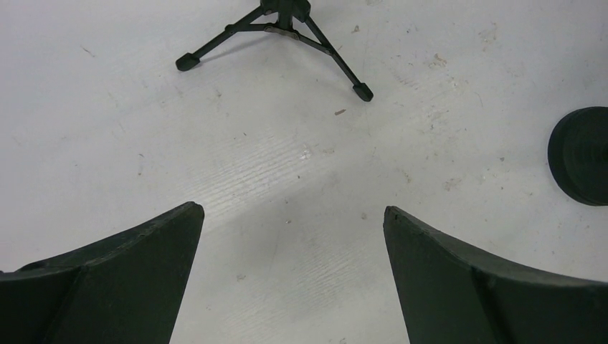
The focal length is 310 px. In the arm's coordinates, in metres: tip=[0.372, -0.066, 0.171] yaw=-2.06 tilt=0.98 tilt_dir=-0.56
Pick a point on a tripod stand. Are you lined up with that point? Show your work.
Tripod stand: pixel (188, 60)
Where the gripper would land if lowered vertically: (282, 207)
Error right in the image ≈ -0.093 m
Error up in the image ≈ 0.140 m
Image right, in the arm's axes = (cos(yaw), sin(yaw)) = (cos(-2.06), sin(-2.06)) = (-0.470, -0.883)
Image up, in the arm's axes = (-sin(yaw), cos(yaw)) = (0.883, -0.470)
Move = error right × image right + error up × image up = -0.093 × (-0.470, -0.883) + 0.140 × (0.883, -0.470) = (0.167, 0.016) m
Goal = tip + move = (0.372, -0.066) + (0.167, 0.016) = (0.539, -0.050) m
Length of the move = √(0.167² + 0.016²) = 0.168 m
Lined up (within 0.02 m)? 0.168 ≥ 0.02, so no
